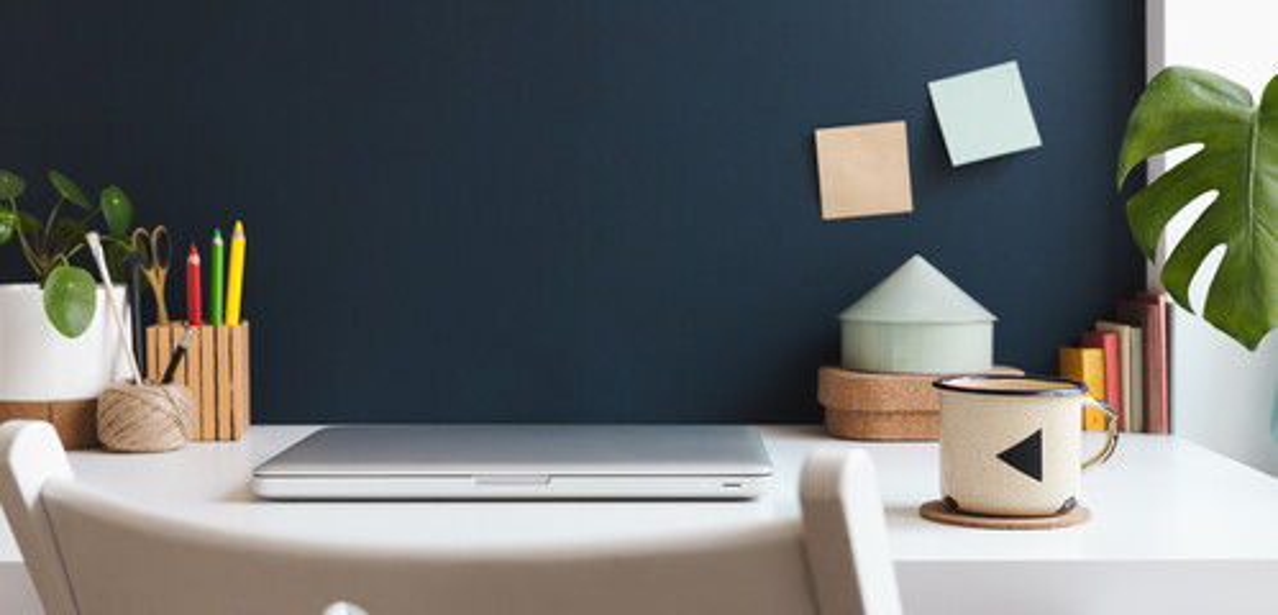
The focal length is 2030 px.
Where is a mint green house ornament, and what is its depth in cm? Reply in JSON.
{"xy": [918, 326], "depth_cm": 147.2}
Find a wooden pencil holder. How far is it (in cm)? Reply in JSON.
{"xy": [208, 375], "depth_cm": 148.1}
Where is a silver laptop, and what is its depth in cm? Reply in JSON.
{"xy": [521, 462], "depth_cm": 128.0}
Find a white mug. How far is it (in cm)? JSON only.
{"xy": [1015, 444], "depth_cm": 120.3}
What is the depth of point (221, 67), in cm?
156.7
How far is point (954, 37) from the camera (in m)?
1.56
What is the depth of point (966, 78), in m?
1.56
